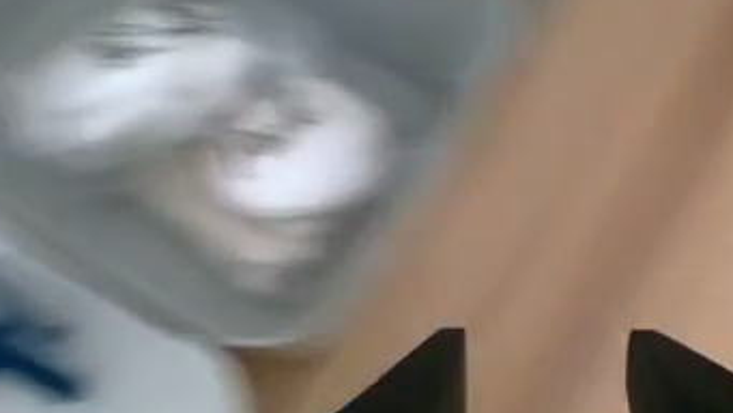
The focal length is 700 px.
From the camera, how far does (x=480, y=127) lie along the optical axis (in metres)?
0.289

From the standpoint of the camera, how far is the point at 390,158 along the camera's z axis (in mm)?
254

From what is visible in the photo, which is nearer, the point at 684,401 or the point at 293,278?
the point at 684,401

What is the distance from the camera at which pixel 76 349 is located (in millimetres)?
255

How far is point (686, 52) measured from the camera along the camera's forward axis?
0.987ft

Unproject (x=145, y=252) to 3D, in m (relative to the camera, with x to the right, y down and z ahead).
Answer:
(-0.077, 0.017, 0.264)

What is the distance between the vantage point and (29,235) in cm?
26.9

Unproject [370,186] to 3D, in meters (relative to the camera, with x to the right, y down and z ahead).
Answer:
(0.002, -0.007, 0.252)

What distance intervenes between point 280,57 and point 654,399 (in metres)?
0.218

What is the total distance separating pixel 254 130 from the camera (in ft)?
0.850

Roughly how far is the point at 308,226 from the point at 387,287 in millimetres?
40

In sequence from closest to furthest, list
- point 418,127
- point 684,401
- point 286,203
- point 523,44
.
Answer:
point 684,401 → point 286,203 → point 418,127 → point 523,44

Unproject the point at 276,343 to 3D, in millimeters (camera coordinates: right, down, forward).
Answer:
(-29, 46, 241)

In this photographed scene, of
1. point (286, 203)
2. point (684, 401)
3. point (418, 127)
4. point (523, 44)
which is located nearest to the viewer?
point (684, 401)

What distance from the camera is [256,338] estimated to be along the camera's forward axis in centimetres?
24.1

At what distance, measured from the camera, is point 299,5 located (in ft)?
0.957

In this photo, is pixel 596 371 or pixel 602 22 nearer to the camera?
pixel 596 371

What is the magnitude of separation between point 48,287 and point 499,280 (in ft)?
0.526

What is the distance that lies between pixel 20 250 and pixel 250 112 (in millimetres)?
93

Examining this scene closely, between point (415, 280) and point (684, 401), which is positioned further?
point (415, 280)

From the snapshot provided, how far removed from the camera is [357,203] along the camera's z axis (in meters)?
0.252

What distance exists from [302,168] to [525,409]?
11.8 centimetres

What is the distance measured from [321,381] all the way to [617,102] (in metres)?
0.170
